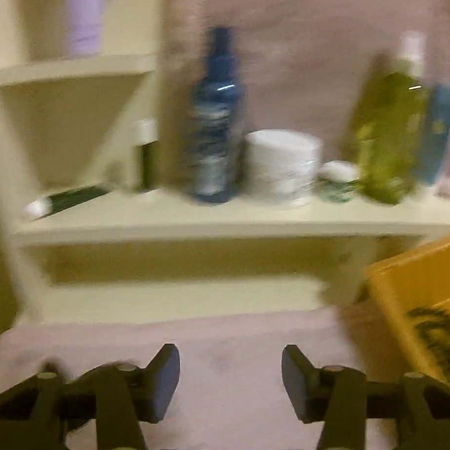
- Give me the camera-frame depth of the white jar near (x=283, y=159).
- 0.298 m.
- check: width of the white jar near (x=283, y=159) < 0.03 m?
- No.
